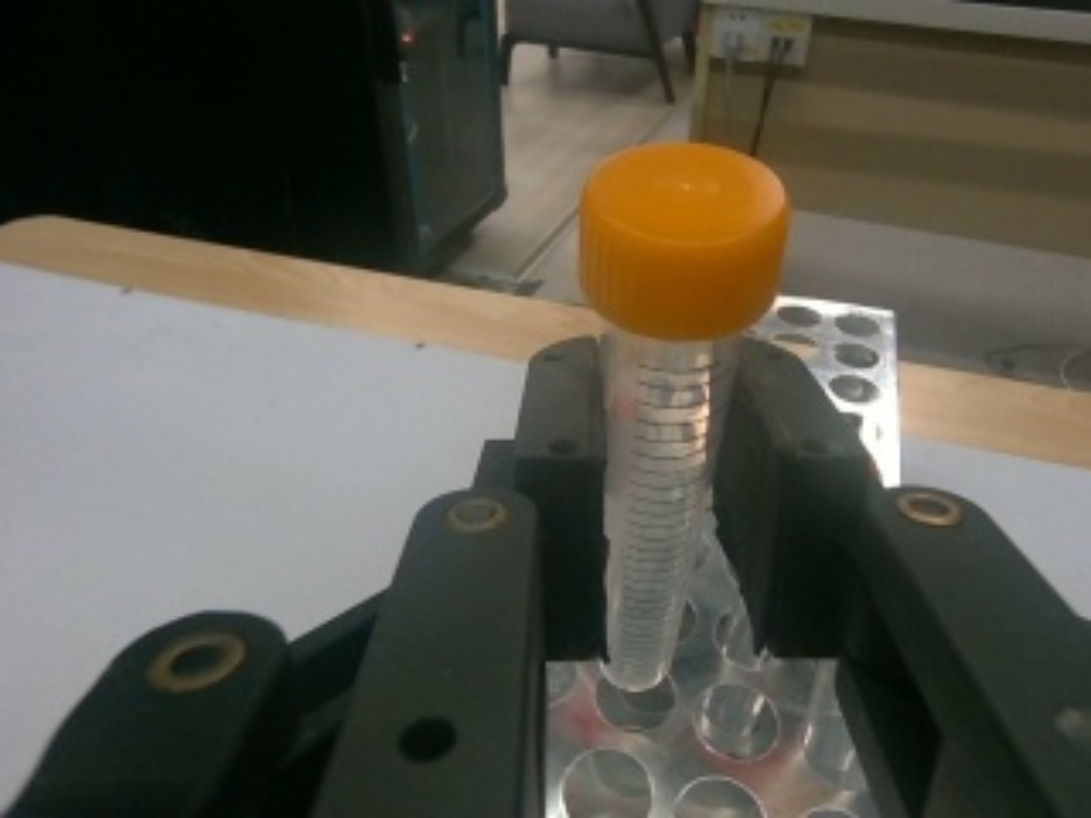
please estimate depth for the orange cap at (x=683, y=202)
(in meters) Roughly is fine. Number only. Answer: 0.06
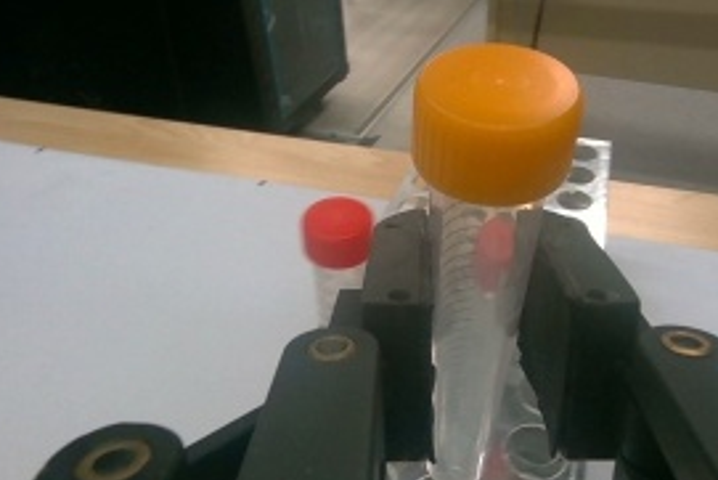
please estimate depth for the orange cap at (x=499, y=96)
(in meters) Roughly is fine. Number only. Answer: 0.06
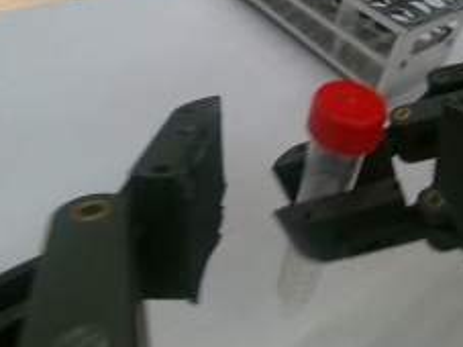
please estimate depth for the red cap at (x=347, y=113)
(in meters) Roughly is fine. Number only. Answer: 0.12
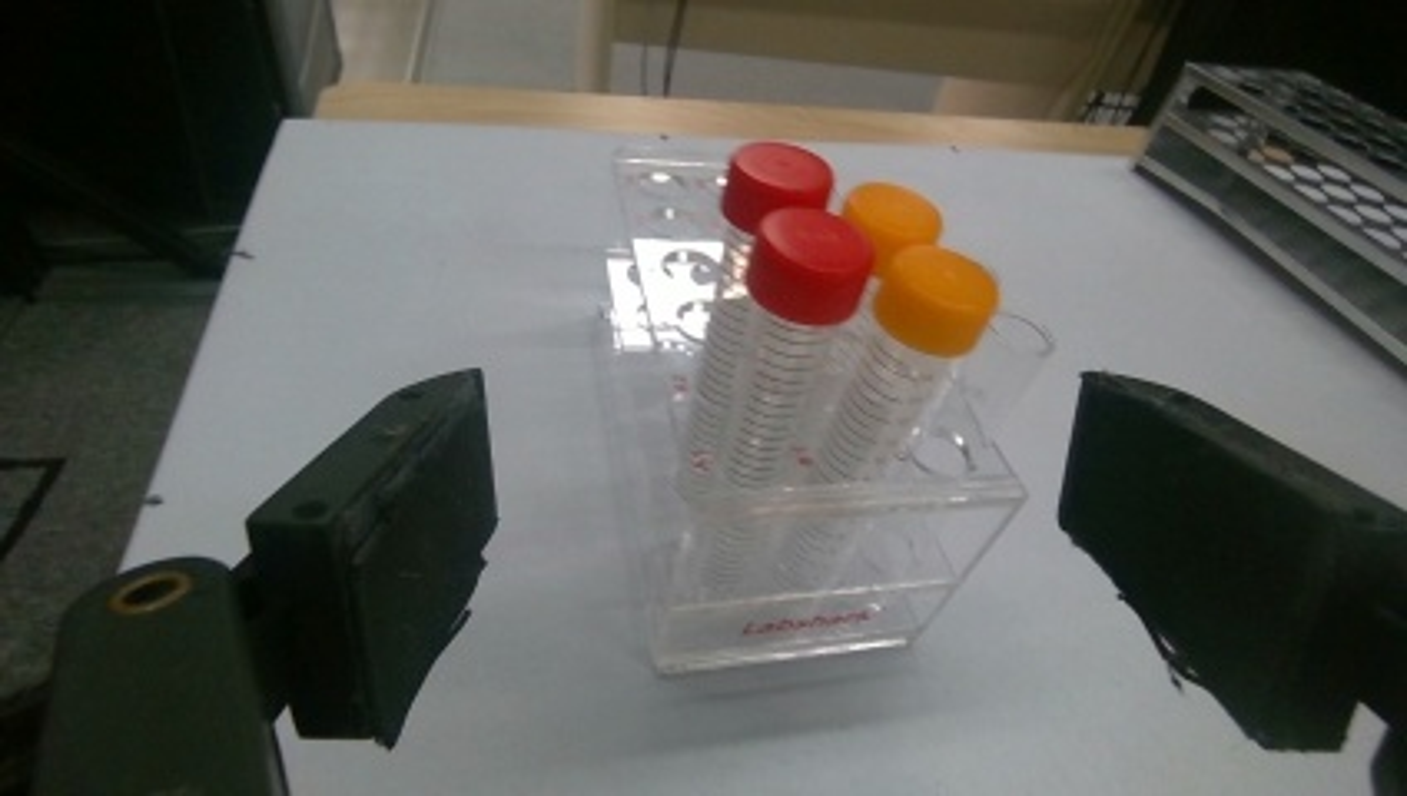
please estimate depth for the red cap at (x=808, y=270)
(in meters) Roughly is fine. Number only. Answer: 0.11
